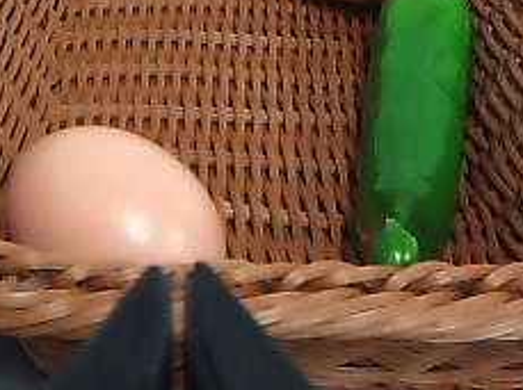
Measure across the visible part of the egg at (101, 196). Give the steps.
True size ≈ 4.9 cm
Edges: (6, 192), (211, 201)
Size in the image = sqrt((211 - 6)^2 + (201 - 192)^2) = 205 px
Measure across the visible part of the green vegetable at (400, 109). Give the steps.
True size ≈ 2.9 cm
Edges: (364, 106), (464, 116)
Size in the image = sqrt((464 - 364)^2 + (116 - 106)^2) = 100 px
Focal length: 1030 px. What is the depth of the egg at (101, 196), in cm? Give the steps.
Depth = focal length * true size / size in the image = 1030 * 4.9 / 205 = 24.6 cm
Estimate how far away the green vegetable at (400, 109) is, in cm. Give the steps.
Depth = focal length * true size / size in the image = 1030 * 2.9 / 100 = 29.9 cm
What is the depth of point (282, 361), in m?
0.10
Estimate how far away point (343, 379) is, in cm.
24.6
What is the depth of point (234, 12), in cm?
38.8
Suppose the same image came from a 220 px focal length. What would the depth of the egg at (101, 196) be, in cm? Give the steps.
Depth = focal length * true size / size in the image = 220 * 4.9 / 205 = 5.3 cm
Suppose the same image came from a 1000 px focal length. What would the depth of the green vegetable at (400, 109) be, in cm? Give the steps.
Depth = focal length * true size / size in the image = 1000 * 2.9 / 100 = 29.0 cm
